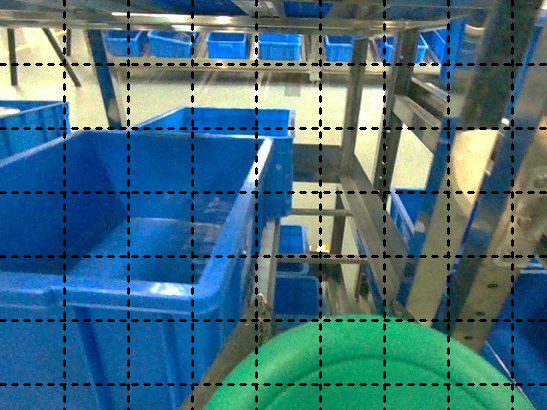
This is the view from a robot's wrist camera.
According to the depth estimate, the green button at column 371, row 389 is 81 mm from the camera.
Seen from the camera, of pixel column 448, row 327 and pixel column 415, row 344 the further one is pixel column 448, row 327.
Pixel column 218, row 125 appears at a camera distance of 1128 mm.
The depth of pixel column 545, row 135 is 363 mm.
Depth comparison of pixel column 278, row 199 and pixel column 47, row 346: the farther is pixel column 278, row 199.
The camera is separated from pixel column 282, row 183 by 768 mm.
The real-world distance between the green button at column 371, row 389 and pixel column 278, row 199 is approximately 700 mm.
